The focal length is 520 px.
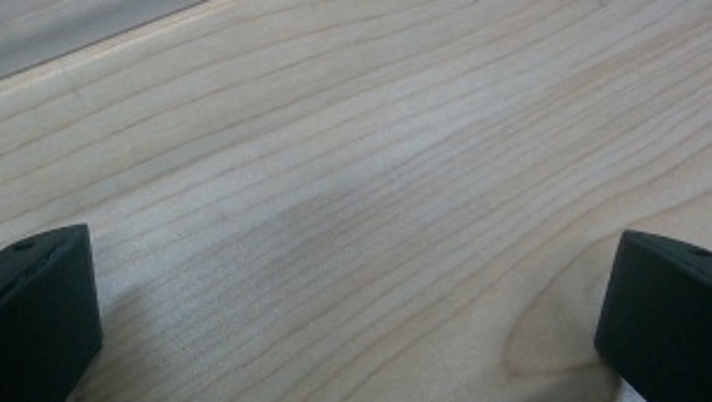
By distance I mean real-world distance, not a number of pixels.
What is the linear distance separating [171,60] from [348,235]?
0.205ft

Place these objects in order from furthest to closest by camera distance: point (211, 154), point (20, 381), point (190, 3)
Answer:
point (190, 3) → point (211, 154) → point (20, 381)

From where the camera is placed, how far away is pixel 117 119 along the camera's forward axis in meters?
0.11

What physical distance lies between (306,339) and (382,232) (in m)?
0.03

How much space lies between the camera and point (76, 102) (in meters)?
0.12

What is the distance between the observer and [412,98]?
0.12 m

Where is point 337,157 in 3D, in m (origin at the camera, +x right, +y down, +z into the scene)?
(-0.005, -0.010, 0.116)

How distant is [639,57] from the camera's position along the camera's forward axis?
0.14 m

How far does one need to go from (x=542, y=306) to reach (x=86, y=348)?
0.09 meters

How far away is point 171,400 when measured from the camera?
0.288 ft

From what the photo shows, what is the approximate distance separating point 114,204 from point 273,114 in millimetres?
41

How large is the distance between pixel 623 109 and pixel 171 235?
0.11 metres

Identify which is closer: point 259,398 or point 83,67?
point 259,398

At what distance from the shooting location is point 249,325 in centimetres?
9.6

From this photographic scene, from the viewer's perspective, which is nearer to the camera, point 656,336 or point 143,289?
point 656,336

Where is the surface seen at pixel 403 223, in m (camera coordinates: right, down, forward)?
(0.010, 0.005, 0.110)

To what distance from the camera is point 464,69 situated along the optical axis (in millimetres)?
131

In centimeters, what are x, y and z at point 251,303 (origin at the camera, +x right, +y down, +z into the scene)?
(-2.0, 2.0, 9.8)

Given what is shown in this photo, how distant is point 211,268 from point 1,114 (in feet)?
0.21

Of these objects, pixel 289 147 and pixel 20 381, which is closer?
pixel 20 381

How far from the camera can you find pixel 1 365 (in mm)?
60

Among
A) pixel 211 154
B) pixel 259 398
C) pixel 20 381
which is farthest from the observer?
pixel 211 154

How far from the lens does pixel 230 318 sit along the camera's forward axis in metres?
0.10
